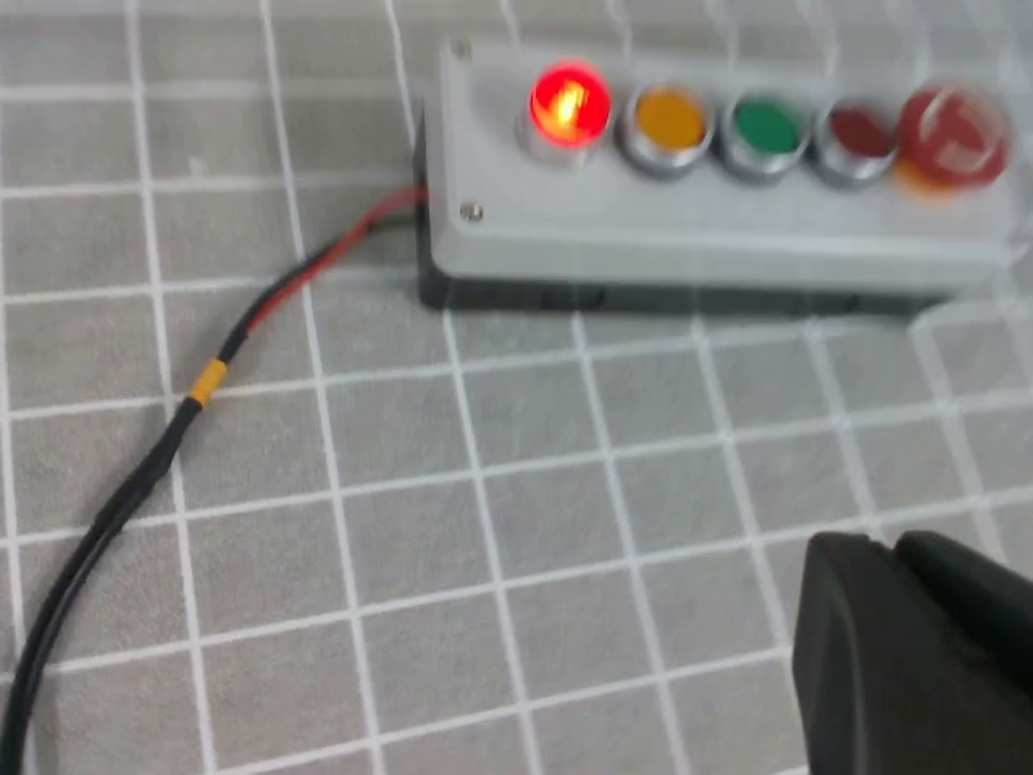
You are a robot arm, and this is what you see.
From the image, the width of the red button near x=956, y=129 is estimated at 3.9 cm.
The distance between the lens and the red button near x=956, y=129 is 32.3 cm.
